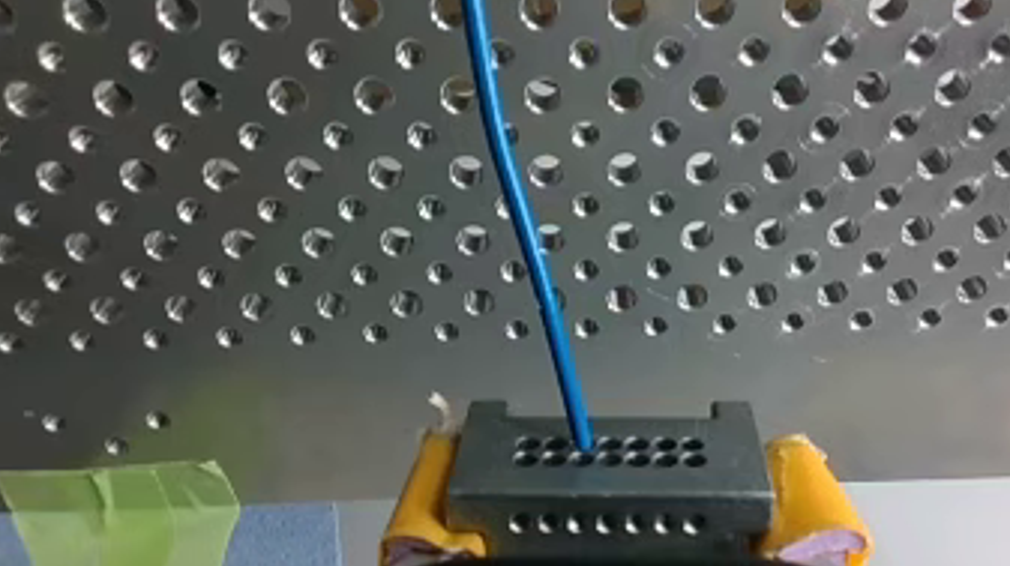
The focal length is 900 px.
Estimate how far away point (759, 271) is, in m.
0.251
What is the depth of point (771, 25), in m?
0.211
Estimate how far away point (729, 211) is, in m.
0.240
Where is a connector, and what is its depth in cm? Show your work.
Location: (603, 471)
Edges: (451, 479), (765, 479)
Apparent size = 765 − 451 = 314 px
Real size ≈ 4.0 cm
Distance = focal length × real size / apparent size = 900 × 4.0 / 314 = 11.5 cm
